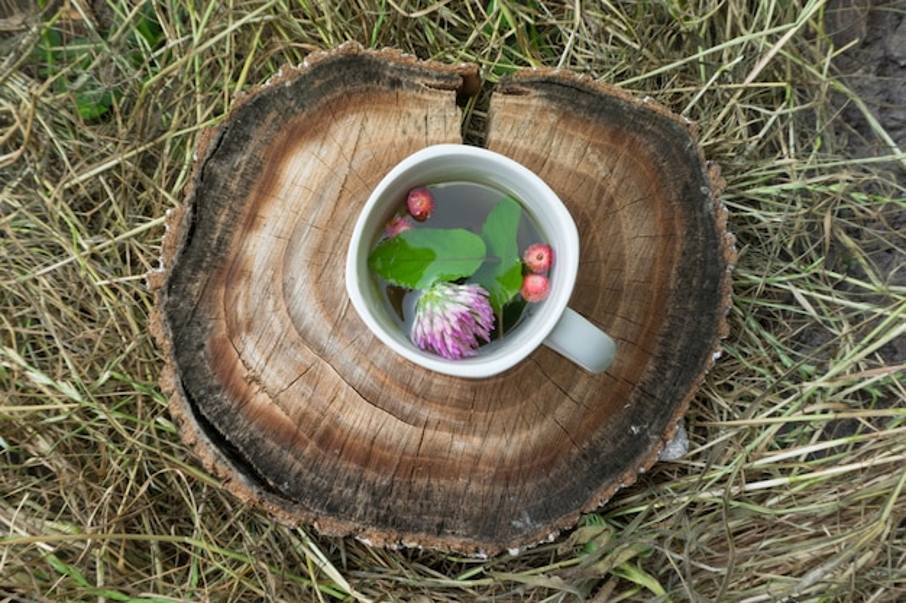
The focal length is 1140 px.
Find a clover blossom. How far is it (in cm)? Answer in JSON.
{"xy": [452, 320], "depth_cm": 45.0}
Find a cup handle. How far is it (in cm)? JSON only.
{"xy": [582, 343], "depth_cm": 41.7}
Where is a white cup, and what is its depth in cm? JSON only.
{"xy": [552, 229], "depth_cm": 43.7}
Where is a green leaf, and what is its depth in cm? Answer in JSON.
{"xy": [427, 256], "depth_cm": 45.9}
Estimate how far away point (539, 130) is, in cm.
47.6
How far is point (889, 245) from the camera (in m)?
0.54
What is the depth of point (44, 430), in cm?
53.9
